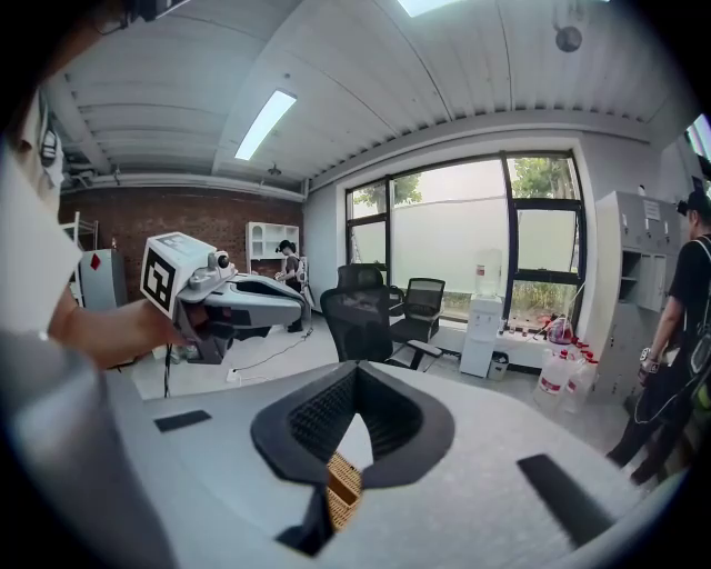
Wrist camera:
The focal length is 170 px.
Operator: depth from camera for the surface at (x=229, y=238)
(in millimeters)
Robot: Approx. 2525 mm.
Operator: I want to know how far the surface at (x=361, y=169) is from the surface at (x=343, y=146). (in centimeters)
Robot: Approx. 49.0 cm.
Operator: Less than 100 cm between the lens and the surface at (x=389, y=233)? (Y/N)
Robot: N.
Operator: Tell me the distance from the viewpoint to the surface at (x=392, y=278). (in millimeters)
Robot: Approx. 2736 mm.
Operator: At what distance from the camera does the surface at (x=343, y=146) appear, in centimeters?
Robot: Approx. 210.6 cm.
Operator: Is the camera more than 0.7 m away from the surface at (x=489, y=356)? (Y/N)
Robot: Y.
